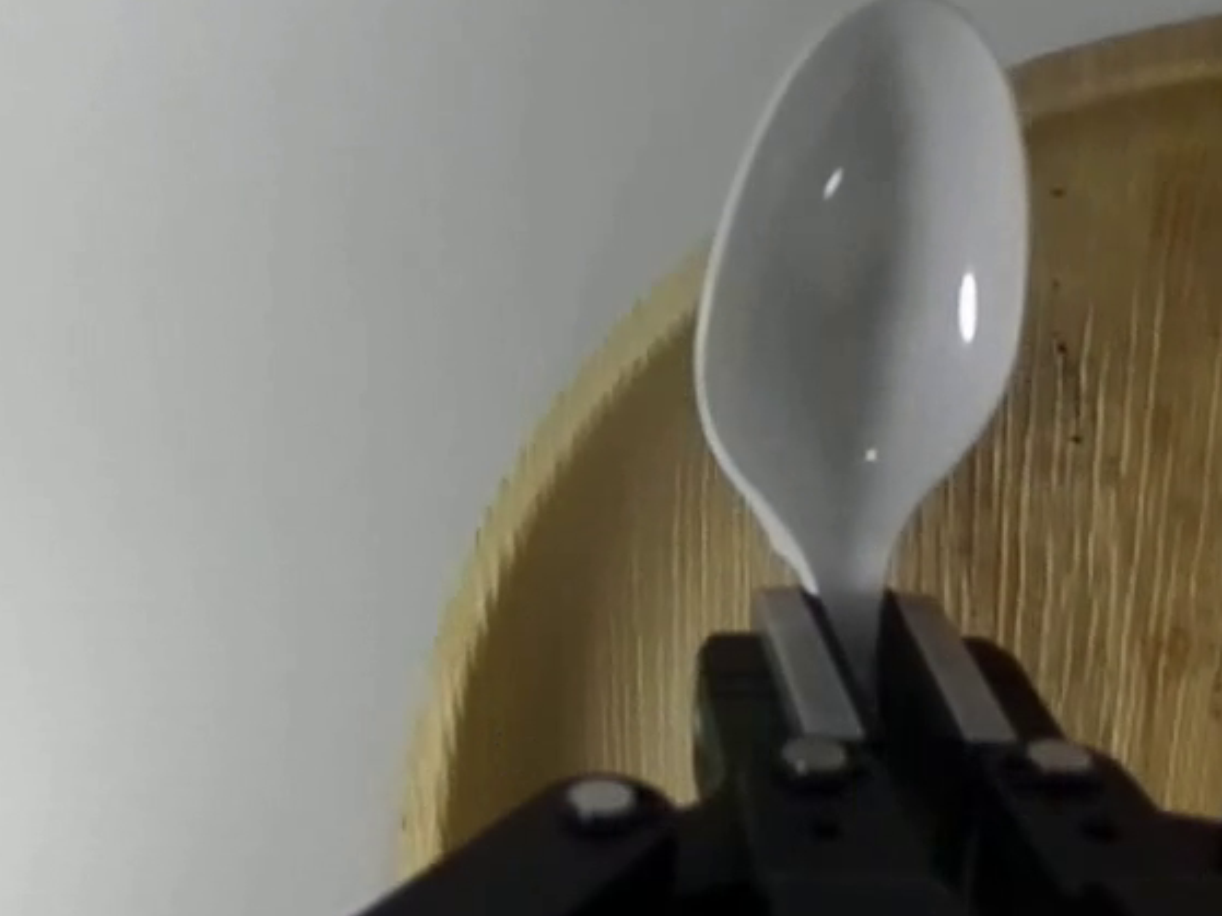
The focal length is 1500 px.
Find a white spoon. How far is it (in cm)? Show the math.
Location: (864, 280)
Opposite edges: (774, 547), (966, 21)
Apparent size = sqrt((966 - 774)**2 + (547 - 21)**2) = 560 px
True size ~ 6.1 cm
Distance = focal length * true size / apparent size = 1500 * 6.1 / 560 = 16.3 cm
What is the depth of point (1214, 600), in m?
0.23
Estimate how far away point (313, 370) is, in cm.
26.0
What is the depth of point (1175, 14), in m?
0.23
